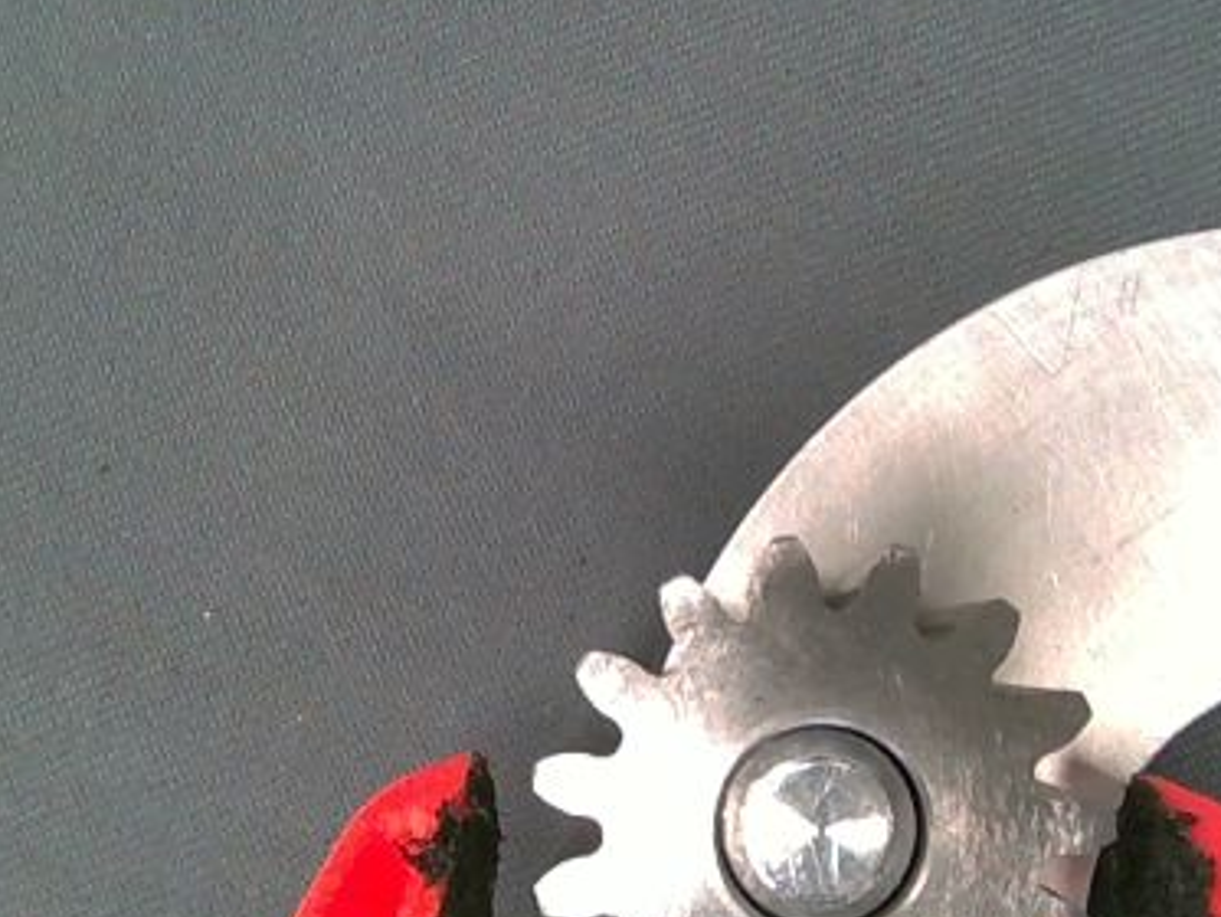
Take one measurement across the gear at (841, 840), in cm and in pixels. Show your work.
Actual span: about 3.2 cm
Edge pixels: (566, 811), (1044, 863)
Span in pixels = sqrt((1044 - 566)^2 + (863 - 811)^2) = 481 px
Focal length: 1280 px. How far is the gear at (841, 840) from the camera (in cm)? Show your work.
Distance = focal length * actual span / span in pixels = 1280 * 3.2 / 481 = 8.5 cm
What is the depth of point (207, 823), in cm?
12.1
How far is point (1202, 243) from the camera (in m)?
0.113
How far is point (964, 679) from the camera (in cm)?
8.7
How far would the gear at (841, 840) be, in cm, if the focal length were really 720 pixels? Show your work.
Distance = focal length * actual span / span in pixels = 720 * 3.2 / 481 = 4.8 cm
